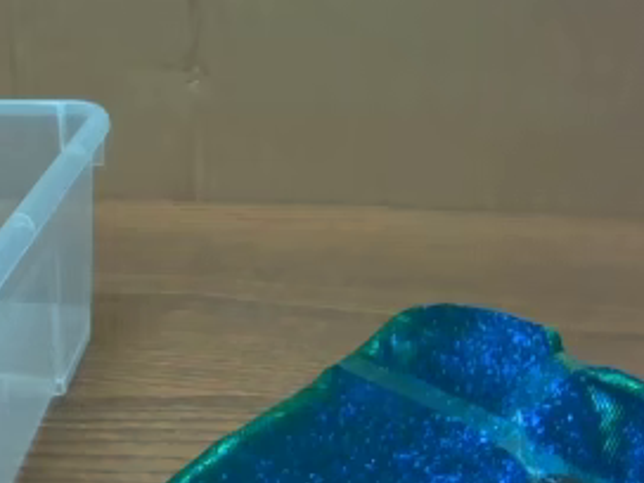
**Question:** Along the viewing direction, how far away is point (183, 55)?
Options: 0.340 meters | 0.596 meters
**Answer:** 0.596 meters

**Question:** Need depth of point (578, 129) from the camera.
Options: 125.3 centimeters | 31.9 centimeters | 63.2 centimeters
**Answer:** 63.2 centimeters

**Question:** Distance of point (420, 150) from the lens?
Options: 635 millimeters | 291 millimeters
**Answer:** 635 millimeters

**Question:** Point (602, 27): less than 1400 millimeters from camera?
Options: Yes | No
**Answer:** Yes

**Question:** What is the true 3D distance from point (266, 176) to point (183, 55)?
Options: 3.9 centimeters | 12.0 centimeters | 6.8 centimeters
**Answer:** 12.0 centimeters

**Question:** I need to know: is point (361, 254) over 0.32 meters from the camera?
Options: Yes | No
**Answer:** Yes

